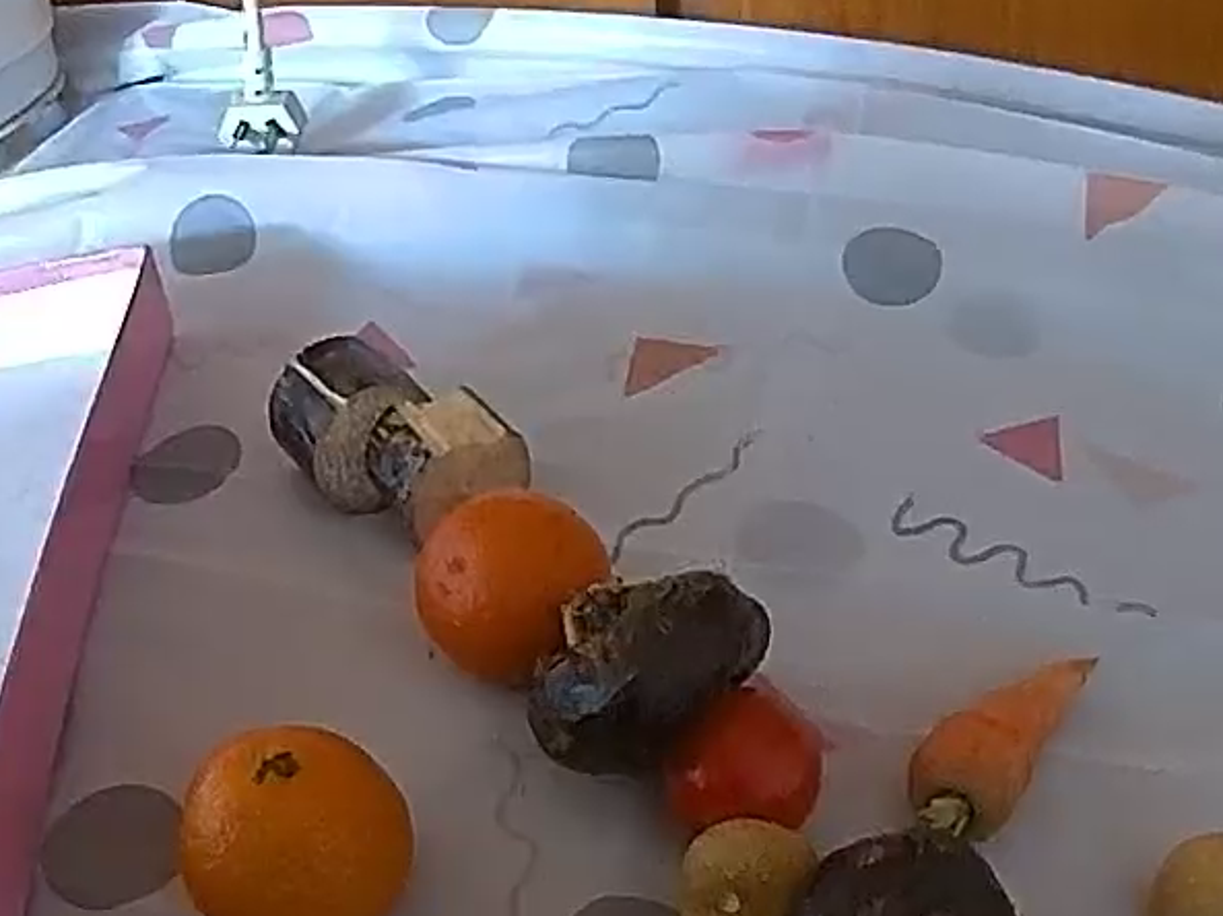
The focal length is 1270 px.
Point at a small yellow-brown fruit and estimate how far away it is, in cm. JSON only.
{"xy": [745, 896], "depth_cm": 20.6}
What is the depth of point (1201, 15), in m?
0.447
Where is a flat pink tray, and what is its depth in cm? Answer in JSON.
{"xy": [60, 644], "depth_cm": 24.8}
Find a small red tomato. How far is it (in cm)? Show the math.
Location: (745, 762)
Edge pixels: (667, 763), (824, 757)
Size in the image = sqrt((824 - 667)^2 + (763 - 757)^2) = 157 px
Real size: about 2.9 cm
Distance = focal length * real size / size in the image = 1270 * 2.9 / 157 = 23.5 cm
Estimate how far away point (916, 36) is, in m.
0.488
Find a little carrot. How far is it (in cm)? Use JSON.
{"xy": [1003, 737], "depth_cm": 23.8}
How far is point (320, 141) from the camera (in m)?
0.471
